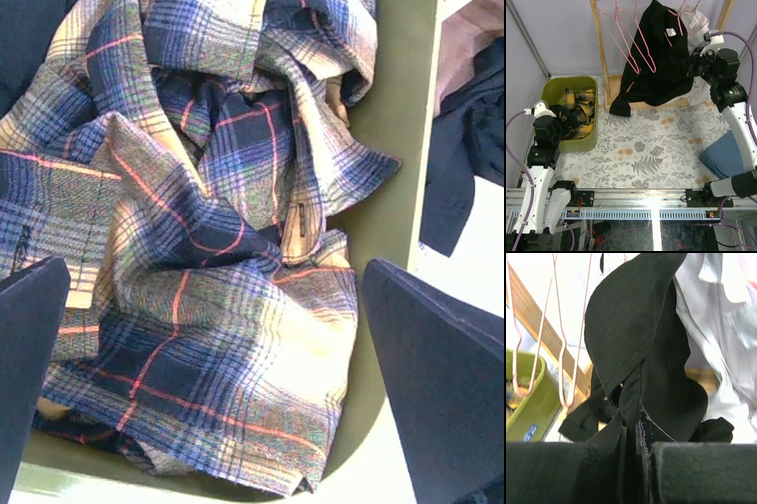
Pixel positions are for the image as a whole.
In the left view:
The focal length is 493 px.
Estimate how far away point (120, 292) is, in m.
0.21
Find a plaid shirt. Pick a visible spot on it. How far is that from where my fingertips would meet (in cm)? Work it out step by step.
Where the fingertips would meet: pixel (213, 269), depth ~ 14.9 cm
Plaid shirt: pixel (197, 189), depth ~ 20.3 cm
Ahead = object depth - fingertip depth = 20.3 - 14.9 = 5.4 cm
Right of the fingertips ~ -0.8 cm
Down from the fingertips ~ -2.6 cm
Total distance = sqrt(ahead**2 + right**2 + down**2) = sqrt(5.4**2 + (-0.8)**2 + (-2.6)**2) = 6.0 cm
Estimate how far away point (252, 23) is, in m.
0.24
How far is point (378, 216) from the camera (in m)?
0.26
